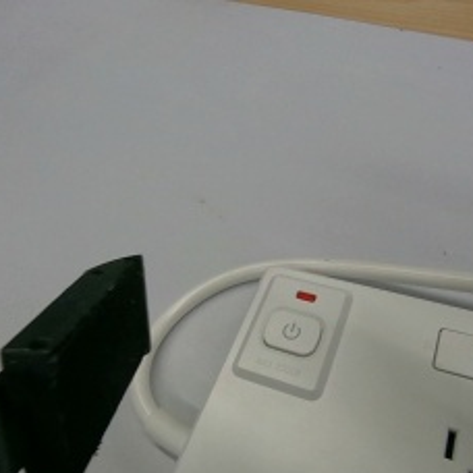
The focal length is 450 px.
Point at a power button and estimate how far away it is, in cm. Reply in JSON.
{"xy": [293, 328], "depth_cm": 14.6}
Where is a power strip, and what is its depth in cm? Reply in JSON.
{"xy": [366, 405], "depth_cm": 13.0}
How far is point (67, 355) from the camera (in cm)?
6.5
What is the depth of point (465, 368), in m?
0.132
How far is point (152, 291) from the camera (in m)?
0.195
